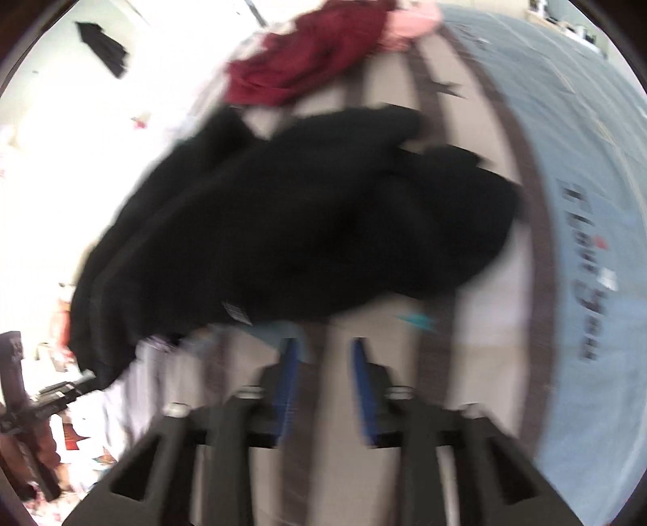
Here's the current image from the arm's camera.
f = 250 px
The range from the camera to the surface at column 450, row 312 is 19.1 centimeters.
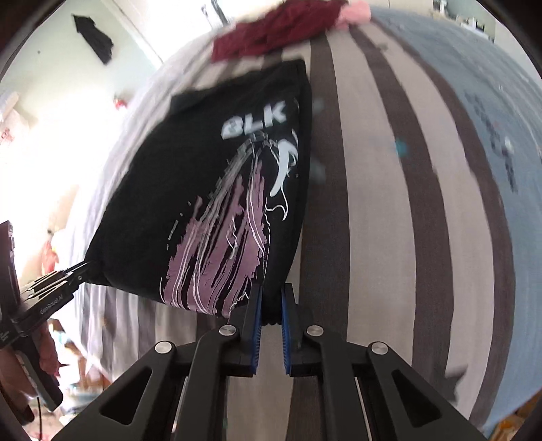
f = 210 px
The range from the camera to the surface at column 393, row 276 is 14.6 centimeters.
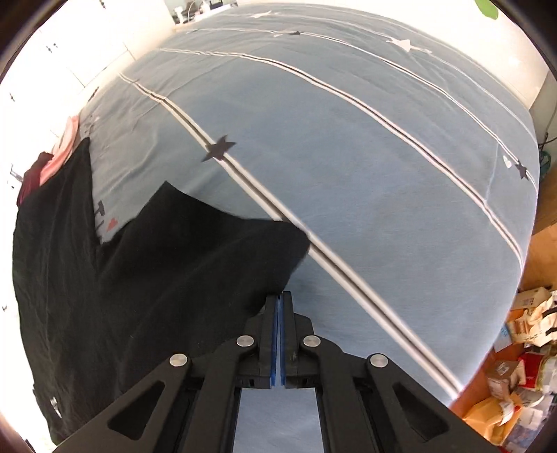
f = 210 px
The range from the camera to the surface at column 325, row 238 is 19.7 centimeters.
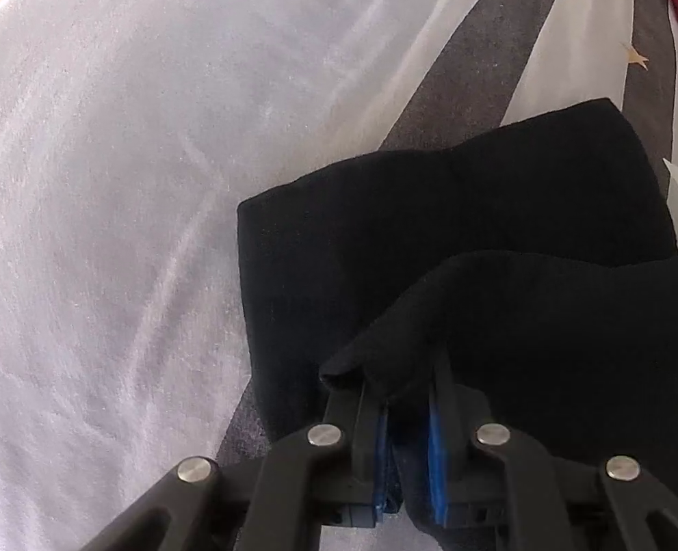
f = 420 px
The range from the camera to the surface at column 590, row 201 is 15.9 centimeters.
